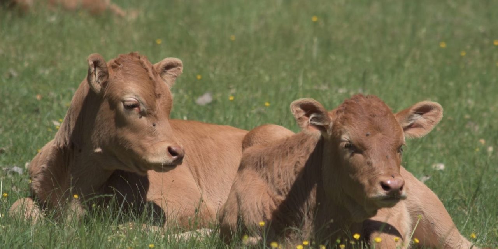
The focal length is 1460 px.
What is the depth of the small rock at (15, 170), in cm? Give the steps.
Edge pixels: (6, 168), (22, 173)
Real span: about 16.5 cm
Span in pixels = sqrt((22 - 6)^2 + (173 - 168)^2) = 17 px
Distance from the camera = focal length * real span / span in pixels = 1460 * 16.5 / 17 = 1417.1 cm
